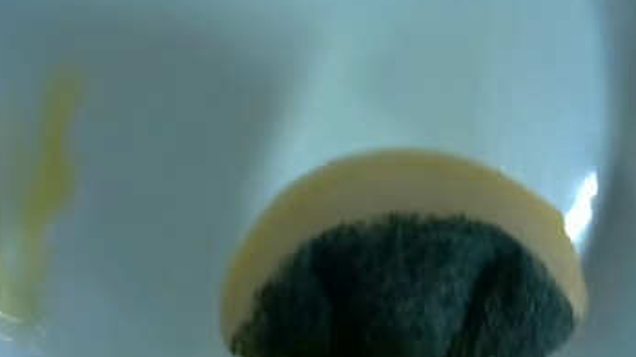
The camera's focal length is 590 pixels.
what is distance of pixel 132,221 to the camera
127 millimeters
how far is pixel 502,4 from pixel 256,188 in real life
68 millimeters
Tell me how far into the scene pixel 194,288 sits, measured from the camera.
132 millimeters
